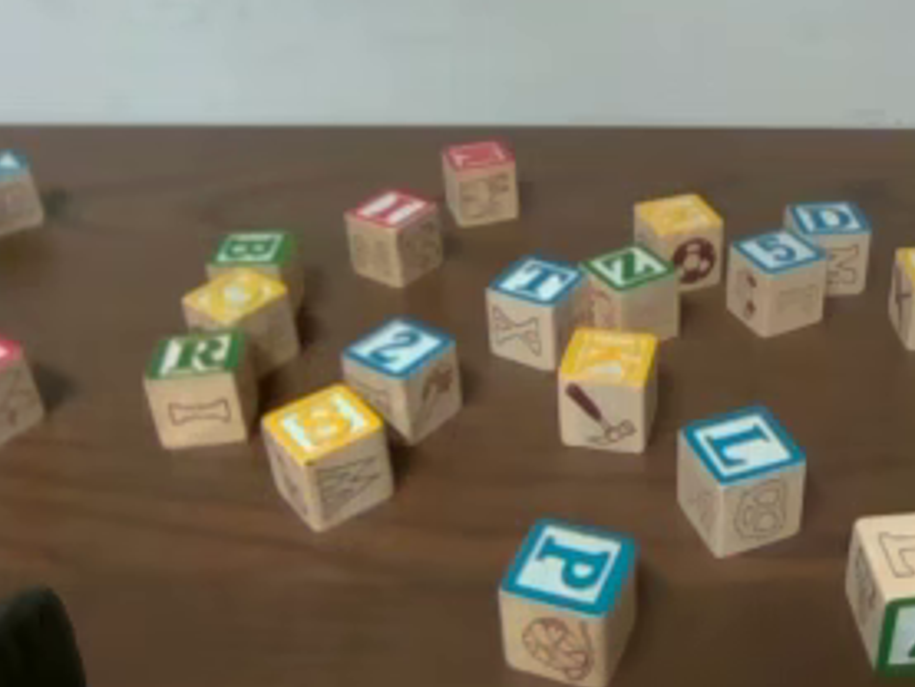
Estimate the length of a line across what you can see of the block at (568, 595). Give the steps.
Real size: about 4.2 cm
Edges: (549, 675), (586, 525)
Apparent size = sqrt((586 - 549)^2 + (675 - 525)^2) = 154 px
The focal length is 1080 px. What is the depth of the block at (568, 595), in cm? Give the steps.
Depth = focal length * real size / apparent size = 1080 * 4.2 / 154 = 29.5 cm
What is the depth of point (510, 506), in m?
0.36
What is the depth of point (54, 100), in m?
0.64
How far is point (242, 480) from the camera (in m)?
0.37
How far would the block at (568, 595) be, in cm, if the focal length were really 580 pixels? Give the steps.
Depth = focal length * real size / apparent size = 580 * 4.2 / 154 = 15.8 cm
